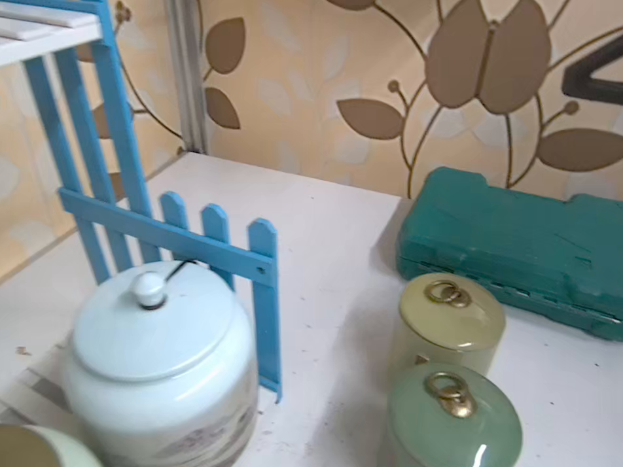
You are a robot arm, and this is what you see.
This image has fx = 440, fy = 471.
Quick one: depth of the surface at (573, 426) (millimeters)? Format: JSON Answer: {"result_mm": 368}
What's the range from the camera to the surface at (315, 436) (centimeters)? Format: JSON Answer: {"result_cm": 34.8}
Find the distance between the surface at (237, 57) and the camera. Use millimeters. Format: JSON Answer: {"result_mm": 743}
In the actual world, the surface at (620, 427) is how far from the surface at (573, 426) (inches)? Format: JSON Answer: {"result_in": 1.5}
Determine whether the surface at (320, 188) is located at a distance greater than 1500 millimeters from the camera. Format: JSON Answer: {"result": false}
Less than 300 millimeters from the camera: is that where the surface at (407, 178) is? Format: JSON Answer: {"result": false}
